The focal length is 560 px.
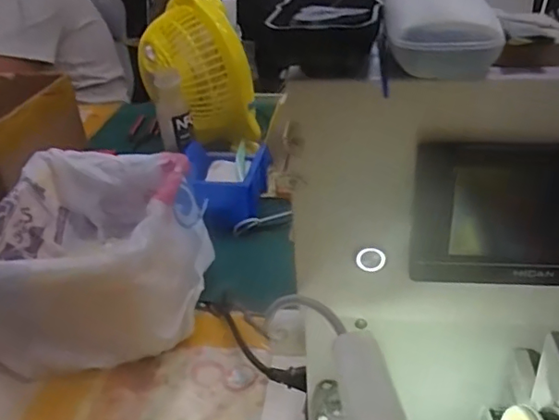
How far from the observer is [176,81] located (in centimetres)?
96.1

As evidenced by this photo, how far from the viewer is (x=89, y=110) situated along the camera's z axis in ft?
4.969

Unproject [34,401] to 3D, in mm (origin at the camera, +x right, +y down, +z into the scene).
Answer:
(-244, 191, 567)

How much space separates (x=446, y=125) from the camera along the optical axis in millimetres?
286

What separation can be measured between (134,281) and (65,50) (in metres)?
1.456

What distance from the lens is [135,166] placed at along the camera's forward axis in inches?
31.12

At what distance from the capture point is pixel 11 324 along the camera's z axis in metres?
0.567

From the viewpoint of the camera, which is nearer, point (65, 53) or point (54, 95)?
point (54, 95)

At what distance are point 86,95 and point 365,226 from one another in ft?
5.833

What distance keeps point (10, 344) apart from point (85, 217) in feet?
0.886

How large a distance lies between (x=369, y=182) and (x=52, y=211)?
1.917 ft

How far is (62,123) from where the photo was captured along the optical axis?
1129 millimetres

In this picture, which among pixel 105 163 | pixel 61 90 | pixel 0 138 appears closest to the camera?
pixel 105 163

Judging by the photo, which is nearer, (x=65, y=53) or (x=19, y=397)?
(x=19, y=397)

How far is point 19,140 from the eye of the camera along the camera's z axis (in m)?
0.955

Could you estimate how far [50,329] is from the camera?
1.782 ft

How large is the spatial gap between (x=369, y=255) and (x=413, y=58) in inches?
4.59

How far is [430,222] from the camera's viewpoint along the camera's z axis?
0.307m

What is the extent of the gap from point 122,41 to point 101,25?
1.239 ft

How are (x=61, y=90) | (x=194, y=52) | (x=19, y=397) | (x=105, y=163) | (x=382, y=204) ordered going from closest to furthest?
(x=382, y=204), (x=19, y=397), (x=105, y=163), (x=194, y=52), (x=61, y=90)

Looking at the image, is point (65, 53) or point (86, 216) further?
point (65, 53)

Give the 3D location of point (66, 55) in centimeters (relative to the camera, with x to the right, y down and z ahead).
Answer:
(-67.1, -48.5, 178.8)

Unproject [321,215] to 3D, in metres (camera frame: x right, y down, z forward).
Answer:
(0.024, 0.003, 0.316)
